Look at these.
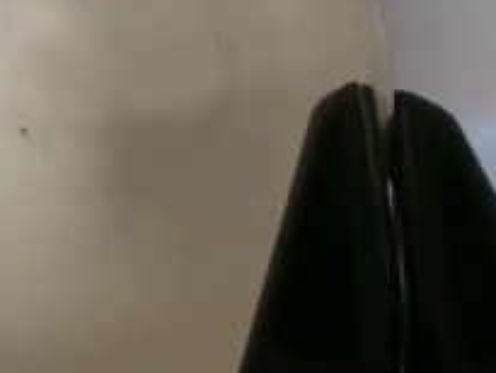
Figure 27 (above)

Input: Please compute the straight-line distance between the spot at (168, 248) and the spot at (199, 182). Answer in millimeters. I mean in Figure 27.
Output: 16 millimetres
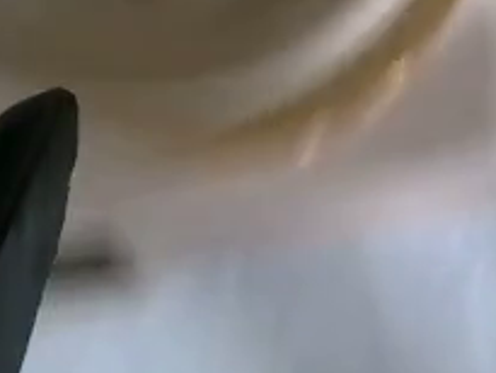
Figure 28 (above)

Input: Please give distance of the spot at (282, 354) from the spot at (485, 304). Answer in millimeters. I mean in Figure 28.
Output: 157 millimetres
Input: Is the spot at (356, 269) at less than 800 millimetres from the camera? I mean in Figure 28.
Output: Yes
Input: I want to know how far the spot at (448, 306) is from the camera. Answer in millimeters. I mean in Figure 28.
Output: 566 millimetres
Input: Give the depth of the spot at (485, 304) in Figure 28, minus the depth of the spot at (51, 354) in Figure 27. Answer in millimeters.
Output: 380 millimetres
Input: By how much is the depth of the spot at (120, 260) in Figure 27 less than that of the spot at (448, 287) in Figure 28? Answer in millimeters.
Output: 377 millimetres
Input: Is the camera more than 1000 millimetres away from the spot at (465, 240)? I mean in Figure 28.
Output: No
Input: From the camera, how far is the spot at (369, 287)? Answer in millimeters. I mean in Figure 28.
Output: 584 millimetres
